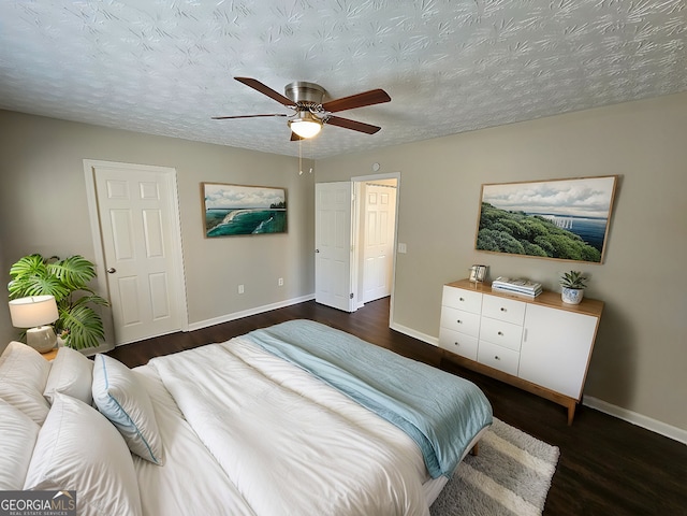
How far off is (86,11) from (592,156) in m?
3.25

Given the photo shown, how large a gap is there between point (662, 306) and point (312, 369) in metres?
2.54

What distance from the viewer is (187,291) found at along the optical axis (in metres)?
3.62

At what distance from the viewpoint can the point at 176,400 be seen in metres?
1.49

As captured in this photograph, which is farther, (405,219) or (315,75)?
(405,219)

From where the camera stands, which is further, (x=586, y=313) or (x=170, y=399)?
(x=586, y=313)

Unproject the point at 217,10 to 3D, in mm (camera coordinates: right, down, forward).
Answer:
(-528, -1036, 1196)

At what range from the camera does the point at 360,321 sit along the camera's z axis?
4113 mm

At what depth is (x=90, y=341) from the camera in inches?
103

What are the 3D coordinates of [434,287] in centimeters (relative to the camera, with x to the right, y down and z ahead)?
(107, 35, 338)

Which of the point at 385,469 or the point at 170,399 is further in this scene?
the point at 170,399

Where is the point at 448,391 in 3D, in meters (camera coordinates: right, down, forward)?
(0.58, 0.74, 1.58)

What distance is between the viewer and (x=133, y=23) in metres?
1.29

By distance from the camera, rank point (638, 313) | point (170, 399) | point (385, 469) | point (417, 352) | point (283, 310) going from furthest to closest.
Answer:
point (283, 310) > point (417, 352) > point (638, 313) > point (170, 399) > point (385, 469)

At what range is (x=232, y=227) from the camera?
12.7 feet

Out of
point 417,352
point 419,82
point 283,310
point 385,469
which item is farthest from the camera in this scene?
point 283,310

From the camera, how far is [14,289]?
2311 millimetres

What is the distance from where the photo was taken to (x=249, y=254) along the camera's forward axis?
13.6 ft

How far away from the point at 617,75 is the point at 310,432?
2590 millimetres

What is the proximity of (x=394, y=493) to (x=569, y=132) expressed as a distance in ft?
9.31

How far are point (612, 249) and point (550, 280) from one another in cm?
48

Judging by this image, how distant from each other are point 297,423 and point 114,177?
3.21 m

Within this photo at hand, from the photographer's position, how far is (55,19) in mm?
1266
